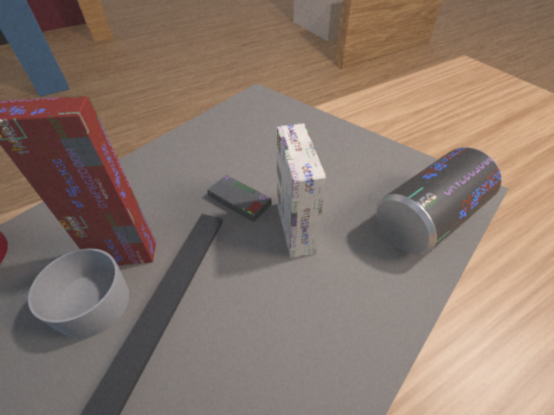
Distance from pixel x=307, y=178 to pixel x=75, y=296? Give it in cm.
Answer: 23
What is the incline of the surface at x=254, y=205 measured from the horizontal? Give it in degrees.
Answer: 0
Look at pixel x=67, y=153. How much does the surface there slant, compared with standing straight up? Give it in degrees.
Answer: 0
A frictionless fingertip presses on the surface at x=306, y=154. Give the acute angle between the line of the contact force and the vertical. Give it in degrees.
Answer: 0
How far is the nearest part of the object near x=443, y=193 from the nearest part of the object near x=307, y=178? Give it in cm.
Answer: 7
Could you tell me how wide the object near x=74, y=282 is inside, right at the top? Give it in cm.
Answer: 6
